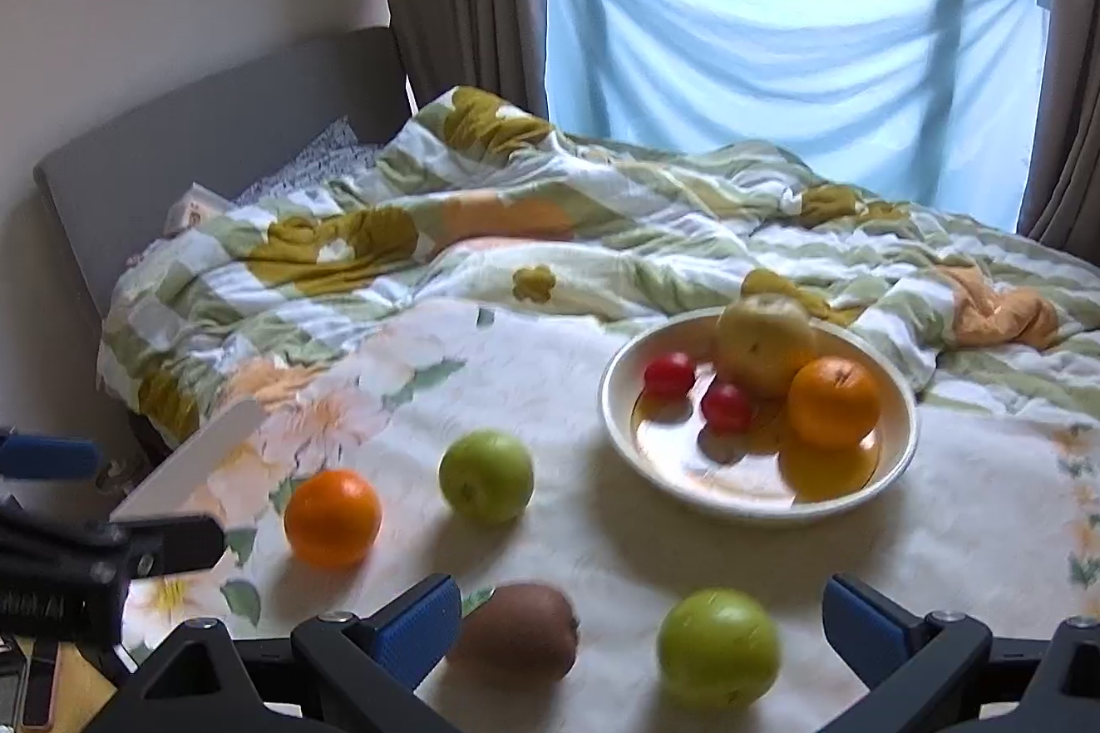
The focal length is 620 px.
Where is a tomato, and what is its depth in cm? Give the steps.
Pixel: (668, 379)
Edges: (643, 375), (695, 375)
Span in the image = 695 - 643 = 52 px
True span ≈ 3.3 cm
Depth = focal length * true span / span in the image = 620 * 3.3 / 52 = 39.3 cm
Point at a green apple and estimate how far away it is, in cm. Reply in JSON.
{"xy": [718, 645], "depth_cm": 23.3}
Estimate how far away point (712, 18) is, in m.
1.290
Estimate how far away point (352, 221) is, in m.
0.994
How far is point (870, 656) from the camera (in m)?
0.104
